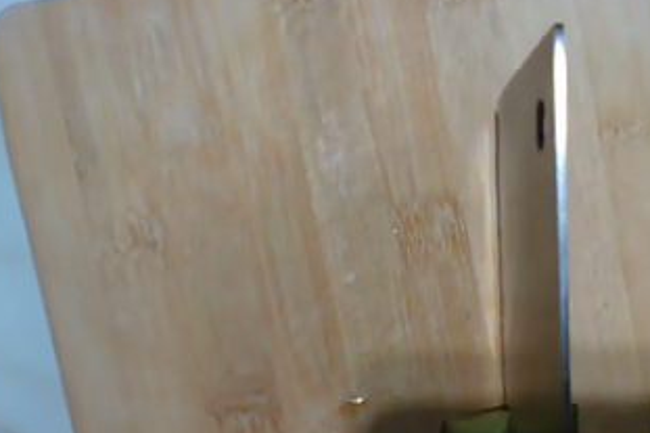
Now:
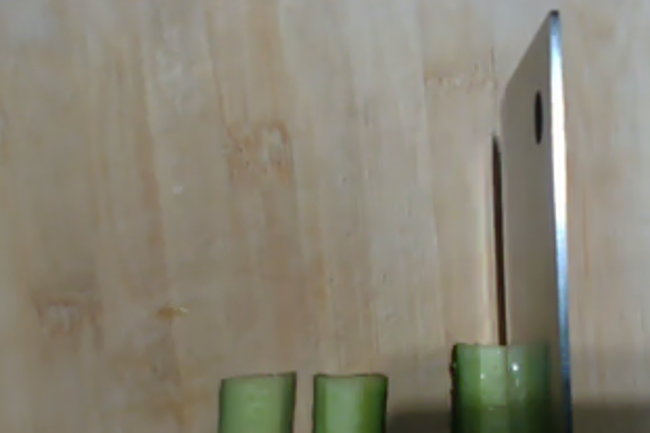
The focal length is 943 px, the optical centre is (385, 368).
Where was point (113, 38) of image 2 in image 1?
[269, 128]
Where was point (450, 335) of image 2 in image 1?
out of view
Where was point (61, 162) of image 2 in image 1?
[226, 262]
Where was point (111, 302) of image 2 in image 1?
[291, 402]
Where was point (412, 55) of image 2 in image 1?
[584, 108]
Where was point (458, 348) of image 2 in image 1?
out of view
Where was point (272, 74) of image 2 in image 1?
[438, 145]
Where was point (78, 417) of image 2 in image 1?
out of view
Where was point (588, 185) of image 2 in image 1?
out of view
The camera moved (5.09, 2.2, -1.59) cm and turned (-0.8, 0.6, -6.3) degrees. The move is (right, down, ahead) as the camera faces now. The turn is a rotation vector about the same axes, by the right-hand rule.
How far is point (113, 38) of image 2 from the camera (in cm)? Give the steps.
In image 1: (269, 128)
Lens distortion: small
Without the rotation = (269, 128) rotated by (0.8, -0.6, 6.3) degrees = (286, 102)
Shift in x = 286 - 113 = 173 px
Pixels from centre = 286 - 385 = -99 px
Depth = (focal length · move right - pixels from centre · move ahead) / shift = (943 · 5.09 - (-99) · (-1.59)) / 173 = (4799.87 - 157.41) / 173 = 4642.46 / 173 = 26.8 cm
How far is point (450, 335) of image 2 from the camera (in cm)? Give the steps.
In image 1: out of view, so can't triangulate
Depth ≈ 27.9 cm
